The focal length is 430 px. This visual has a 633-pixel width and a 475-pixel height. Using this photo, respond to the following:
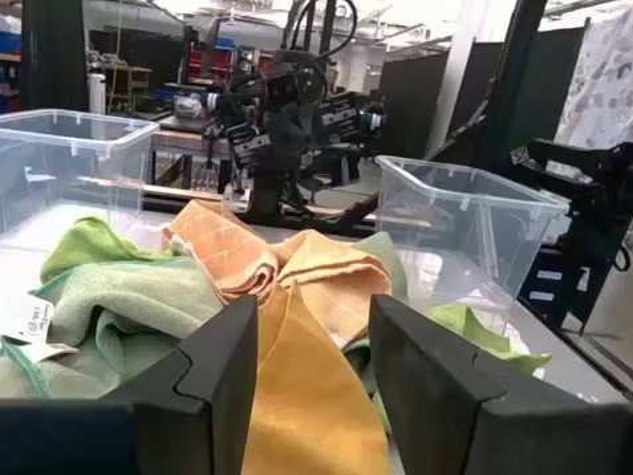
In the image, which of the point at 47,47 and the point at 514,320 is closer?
the point at 514,320

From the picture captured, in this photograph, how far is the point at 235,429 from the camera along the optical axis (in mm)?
74

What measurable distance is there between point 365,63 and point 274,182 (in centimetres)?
488.1

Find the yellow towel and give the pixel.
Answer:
(296, 384)

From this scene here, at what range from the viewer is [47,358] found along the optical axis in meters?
0.289

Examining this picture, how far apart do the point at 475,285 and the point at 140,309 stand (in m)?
0.444

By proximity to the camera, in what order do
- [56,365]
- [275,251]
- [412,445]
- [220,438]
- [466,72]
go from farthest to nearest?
[466,72]
[275,251]
[56,365]
[412,445]
[220,438]

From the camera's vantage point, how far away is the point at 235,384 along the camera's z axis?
0.235 ft

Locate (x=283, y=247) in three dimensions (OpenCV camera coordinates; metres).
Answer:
(-0.040, 0.012, 0.499)

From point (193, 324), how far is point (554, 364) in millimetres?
393

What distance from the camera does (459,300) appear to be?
600 mm

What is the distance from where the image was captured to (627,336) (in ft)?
8.416

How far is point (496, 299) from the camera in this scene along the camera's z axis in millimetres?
617

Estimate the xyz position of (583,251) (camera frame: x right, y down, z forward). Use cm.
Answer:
(50.2, 2.7, 85.5)

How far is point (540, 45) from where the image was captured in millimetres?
3427

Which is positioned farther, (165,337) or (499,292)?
(499,292)

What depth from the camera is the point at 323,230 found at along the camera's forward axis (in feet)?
2.569

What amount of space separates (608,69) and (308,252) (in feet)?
9.808
